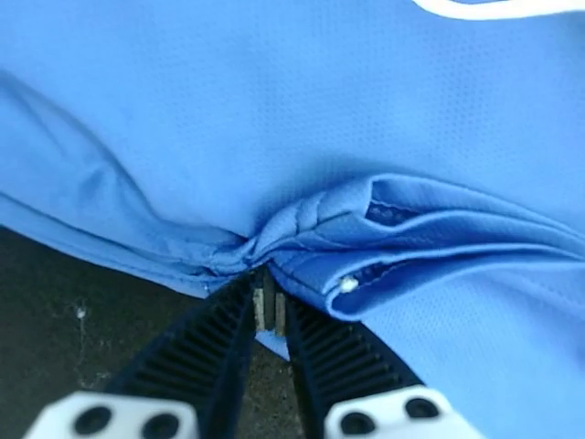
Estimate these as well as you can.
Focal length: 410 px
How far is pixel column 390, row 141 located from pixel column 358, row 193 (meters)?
0.016 meters
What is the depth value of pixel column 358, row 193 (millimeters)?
108 millimeters
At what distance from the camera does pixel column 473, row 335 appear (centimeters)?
13.2 centimeters
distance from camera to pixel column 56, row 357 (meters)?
0.149 meters
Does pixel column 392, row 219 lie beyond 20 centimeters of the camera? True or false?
False
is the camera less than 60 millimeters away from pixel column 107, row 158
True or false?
False
